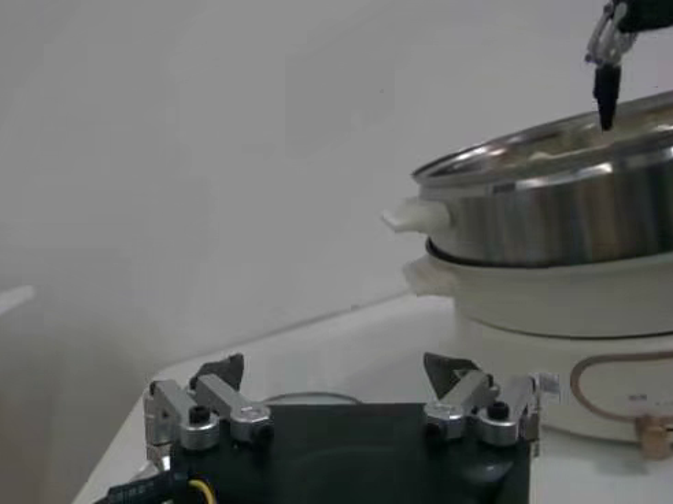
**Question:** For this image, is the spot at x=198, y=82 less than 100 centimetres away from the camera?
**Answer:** yes

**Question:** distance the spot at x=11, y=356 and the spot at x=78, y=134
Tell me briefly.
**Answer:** It comes to 40.5 centimetres.

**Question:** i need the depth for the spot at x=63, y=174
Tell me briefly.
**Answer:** The spot at x=63, y=174 sits about 69.0 centimetres away.

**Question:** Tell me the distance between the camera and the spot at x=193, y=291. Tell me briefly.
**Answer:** It's about 74.6 centimetres away.

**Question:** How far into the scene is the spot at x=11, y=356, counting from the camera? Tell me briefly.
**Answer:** 74.2 centimetres, roughly.

